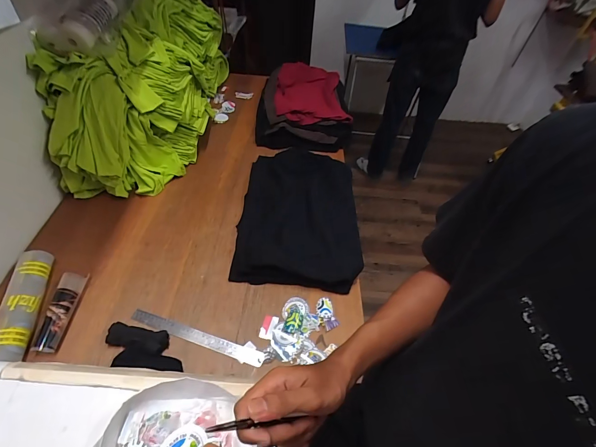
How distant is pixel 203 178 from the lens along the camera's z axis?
1.02 meters

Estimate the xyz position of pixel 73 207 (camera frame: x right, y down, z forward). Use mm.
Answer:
(-665, -47, 891)

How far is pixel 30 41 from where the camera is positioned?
30.90 inches

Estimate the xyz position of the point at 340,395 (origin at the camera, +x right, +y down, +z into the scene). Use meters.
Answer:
(0.044, 0.178, 0.310)

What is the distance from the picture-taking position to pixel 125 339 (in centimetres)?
64.8

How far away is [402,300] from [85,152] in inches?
34.59

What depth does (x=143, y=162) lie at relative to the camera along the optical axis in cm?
94.6

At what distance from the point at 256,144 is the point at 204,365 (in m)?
0.79

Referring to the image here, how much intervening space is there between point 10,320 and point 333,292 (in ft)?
2.38

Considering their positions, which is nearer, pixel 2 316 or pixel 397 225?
pixel 2 316

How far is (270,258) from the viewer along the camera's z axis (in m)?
0.78

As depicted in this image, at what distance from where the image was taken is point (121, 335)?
0.65m

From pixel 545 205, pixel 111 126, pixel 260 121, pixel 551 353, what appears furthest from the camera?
pixel 260 121

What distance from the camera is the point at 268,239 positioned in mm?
837

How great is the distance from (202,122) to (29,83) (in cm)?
46.8

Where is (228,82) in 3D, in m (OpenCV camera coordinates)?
(-0.334, -0.676, 1.441)

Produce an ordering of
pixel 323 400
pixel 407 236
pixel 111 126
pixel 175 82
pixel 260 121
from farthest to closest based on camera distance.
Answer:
1. pixel 407 236
2. pixel 260 121
3. pixel 175 82
4. pixel 111 126
5. pixel 323 400

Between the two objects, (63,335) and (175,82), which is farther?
(175,82)

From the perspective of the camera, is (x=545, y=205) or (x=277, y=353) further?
(x=277, y=353)

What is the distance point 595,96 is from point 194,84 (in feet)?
6.53

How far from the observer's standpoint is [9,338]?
617 millimetres

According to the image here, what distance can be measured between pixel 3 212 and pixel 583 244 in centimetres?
111.5

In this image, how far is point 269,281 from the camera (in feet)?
2.60
